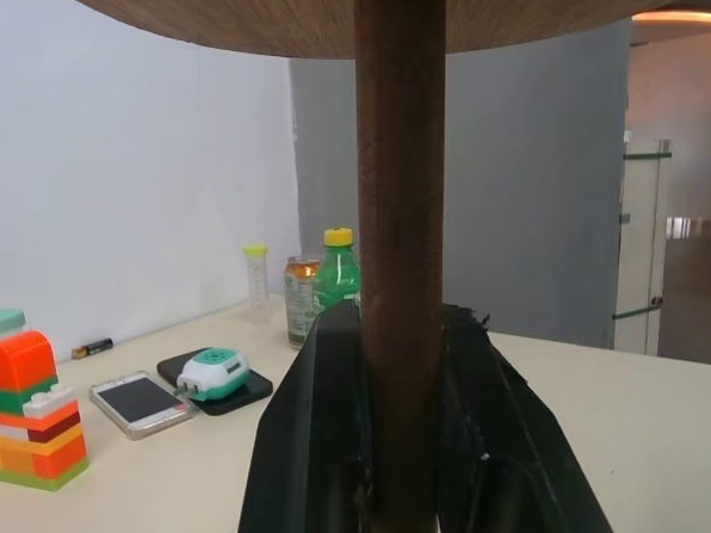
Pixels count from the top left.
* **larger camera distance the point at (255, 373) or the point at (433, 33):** The point at (255, 373)
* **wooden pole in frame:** Yes
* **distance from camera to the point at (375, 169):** 6.7 cm
